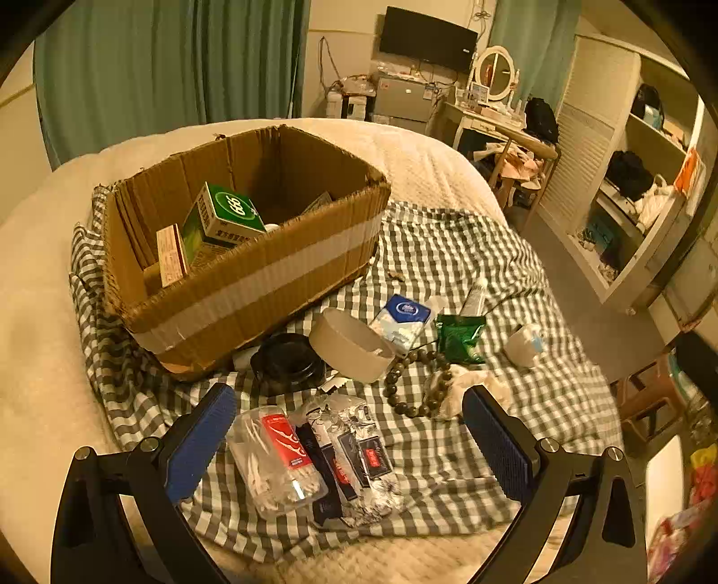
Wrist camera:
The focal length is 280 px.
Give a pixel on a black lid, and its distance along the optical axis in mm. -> (287, 364), 259 mm
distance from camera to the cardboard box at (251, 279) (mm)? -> It's roughly 204 mm from the lens.
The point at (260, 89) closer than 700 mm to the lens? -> nope
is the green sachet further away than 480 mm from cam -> nope
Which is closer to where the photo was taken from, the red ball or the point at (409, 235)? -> This image doesn't seem to have a red ball in it.
